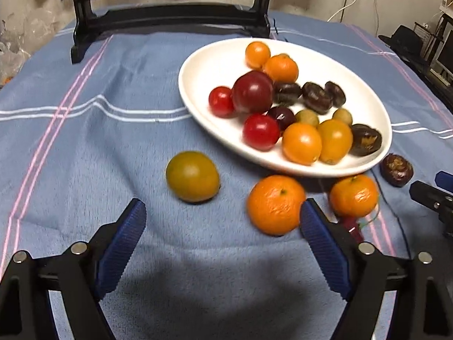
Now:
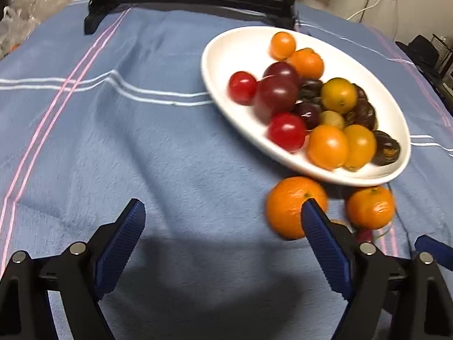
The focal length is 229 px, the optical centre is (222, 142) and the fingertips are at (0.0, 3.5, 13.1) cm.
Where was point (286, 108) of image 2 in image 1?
[261, 113]
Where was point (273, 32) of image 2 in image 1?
[247, 43]
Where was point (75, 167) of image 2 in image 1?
[71, 184]
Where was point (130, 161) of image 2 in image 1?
[119, 175]
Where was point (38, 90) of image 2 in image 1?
[33, 118]
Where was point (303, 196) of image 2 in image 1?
[280, 193]
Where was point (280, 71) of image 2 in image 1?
[252, 79]
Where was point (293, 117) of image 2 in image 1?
[266, 119]
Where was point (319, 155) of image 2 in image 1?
[294, 152]
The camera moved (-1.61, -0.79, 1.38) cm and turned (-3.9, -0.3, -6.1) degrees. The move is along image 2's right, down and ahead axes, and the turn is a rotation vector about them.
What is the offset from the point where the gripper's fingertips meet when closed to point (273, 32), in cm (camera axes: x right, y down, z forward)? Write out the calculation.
Same point in image 1: (247, 43)
Lens distortion: too large to triangulate
Estimated depth ≈ 29.2 cm
Right of the camera ≈ 7.3 cm
Down from the camera ≈ -15.5 cm
Offset = (right, down, depth) - fingertips = (7.3, -15.5, 29.2) - (0.0, 3.5, 13.1) = (7.3, -19.0, 16.1) cm
Between the fingers? no
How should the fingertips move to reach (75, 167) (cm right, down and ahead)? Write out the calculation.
Same point in image 1: (71, 184)
Lens distortion: large, but it mostly cancels out here
With the camera's turn undone = (71, 184) rotated by (3.9, 0.3, 6.1) degrees = (71, 152)
Shift in y = 152 - 167 = -15 px
Pixels from centre = 152 - 142 = 10 px
Depth = (focal length · move down - pixels from centre · move ahead) / shift = (229 · (-0.79) - 10 · 1.38) / (-15) = (-180.91 - 13.8) / (-15) = -194.71 / (-15) = 13.0 cm
Right of the camera ≈ -9.8 cm
Down from the camera ≈ 1.7 cm
Offset = (right, down, depth) - fingertips = (-9.8, 1.7, 13.0) - (0.0, 3.5, 13.1) = (-9.8, -1.8, -0.1) cm
Between the fingers? no
